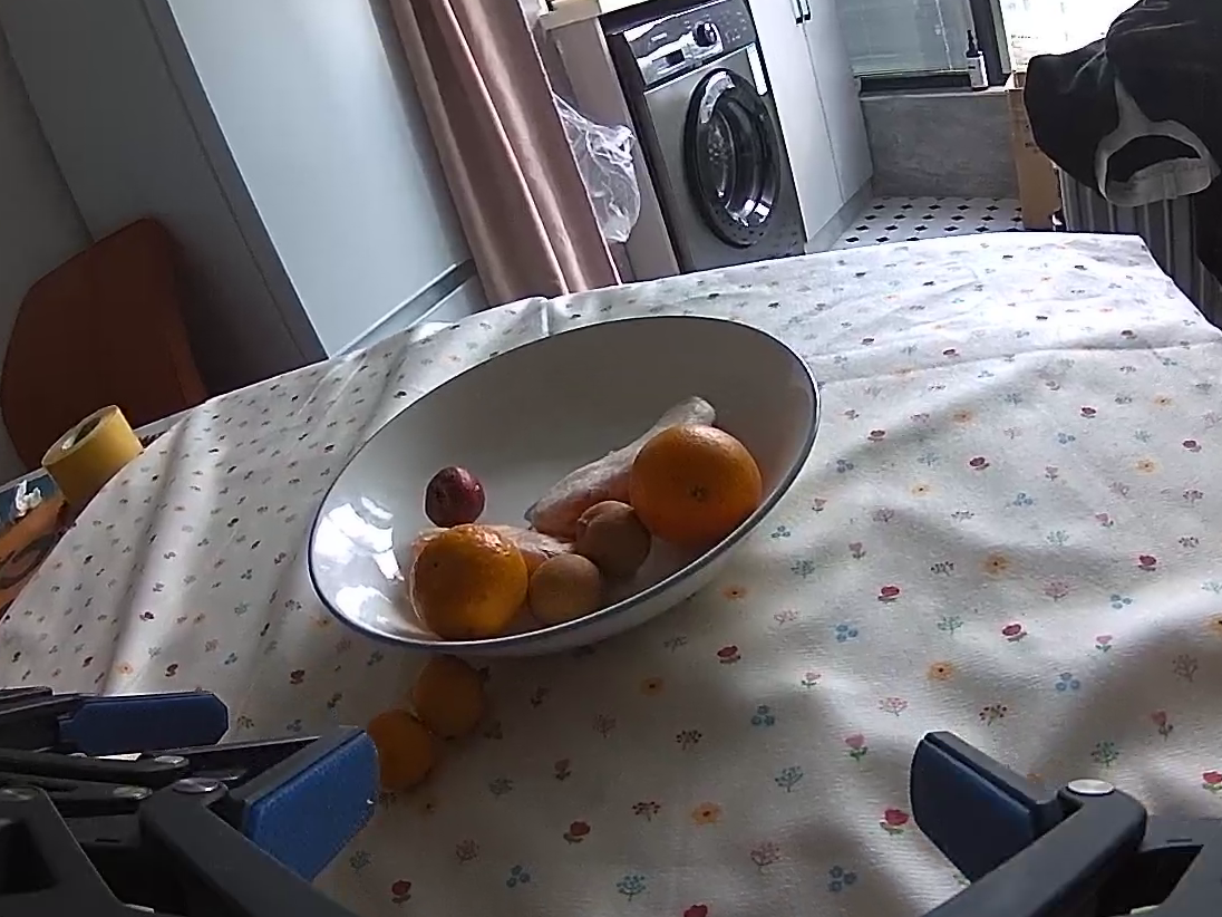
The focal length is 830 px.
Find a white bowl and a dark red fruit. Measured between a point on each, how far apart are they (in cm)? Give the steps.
White bowl: at (526, 416), depth ≈ 39.2 cm
Dark red fruit: at (452, 498), depth ≈ 34.1 cm
Gap across the image ≈ 4.8 cm
Depth gap = 39.2 − 34.1 = 5.1 cm
Total distance = √(gap across the image² + depth gap²) = √(4.8² + 5.1²) = 7.0 cm
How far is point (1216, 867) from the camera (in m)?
0.06
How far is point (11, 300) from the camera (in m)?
1.09
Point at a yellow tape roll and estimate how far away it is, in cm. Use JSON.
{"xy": [93, 452], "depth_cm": 54.1}
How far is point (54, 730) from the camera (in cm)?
20.4
